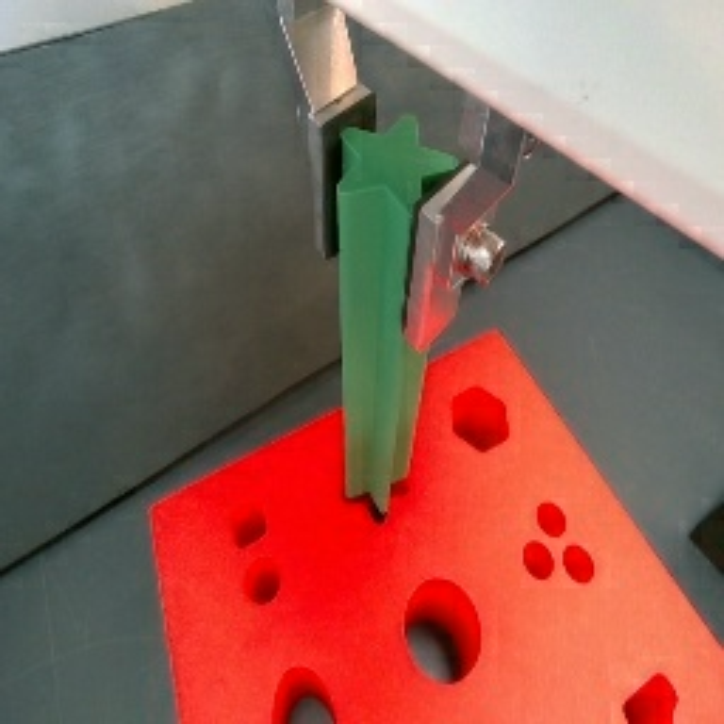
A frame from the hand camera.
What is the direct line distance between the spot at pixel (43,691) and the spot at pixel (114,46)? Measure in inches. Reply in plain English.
I'd say 11.2 in.
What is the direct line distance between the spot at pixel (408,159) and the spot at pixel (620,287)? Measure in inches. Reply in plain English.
I'd say 14.0 in.
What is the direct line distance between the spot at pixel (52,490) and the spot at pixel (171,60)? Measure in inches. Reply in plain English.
I'd say 8.6 in.
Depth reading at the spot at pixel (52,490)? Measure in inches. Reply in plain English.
Its depth is about 10.7 in.
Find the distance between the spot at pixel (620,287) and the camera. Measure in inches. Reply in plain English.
15.5 in from the camera.
